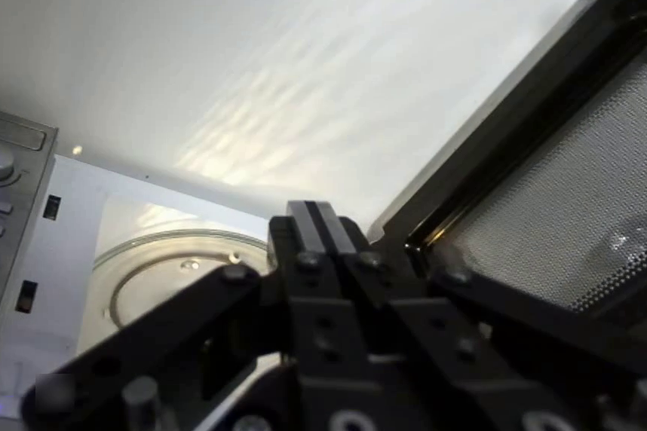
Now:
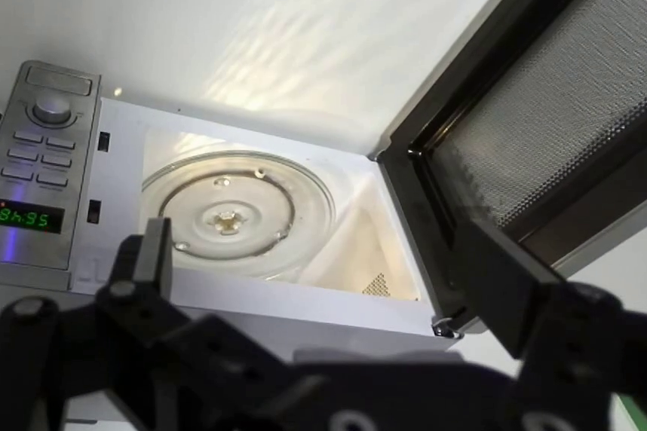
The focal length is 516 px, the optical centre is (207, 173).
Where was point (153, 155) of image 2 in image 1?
[111, 228]
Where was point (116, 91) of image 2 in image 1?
[75, 149]
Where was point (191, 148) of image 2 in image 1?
[158, 223]
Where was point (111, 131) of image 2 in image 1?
[63, 195]
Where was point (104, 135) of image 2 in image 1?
[53, 199]
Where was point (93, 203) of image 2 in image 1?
[28, 285]
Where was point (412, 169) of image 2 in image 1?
[410, 265]
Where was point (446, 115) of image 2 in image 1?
[445, 212]
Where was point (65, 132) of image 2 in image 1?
[2, 192]
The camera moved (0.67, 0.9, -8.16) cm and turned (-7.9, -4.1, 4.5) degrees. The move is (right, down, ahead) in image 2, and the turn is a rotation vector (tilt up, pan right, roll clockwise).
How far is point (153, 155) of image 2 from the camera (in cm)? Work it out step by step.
In image 1: (111, 228)
Lens distortion: small
With the camera's turn undone = (111, 228) rotated by (7.9, 4.1, -4.5) degrees = (151, 162)
Shift in y = 162 - 155 = 7 px, too small to triangulate
Estimated depth ~ 57.4 cm
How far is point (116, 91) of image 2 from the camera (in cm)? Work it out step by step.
In image 1: (75, 149)
Lens distortion: small
With the camera's turn undone = (75, 149) rotated by (7.9, 4.1, -4.5) degrees = (108, 87)
Shift in x = 108 - 116 = -8 px, too small to triangulate
Estimated depth ~ 56.0 cm
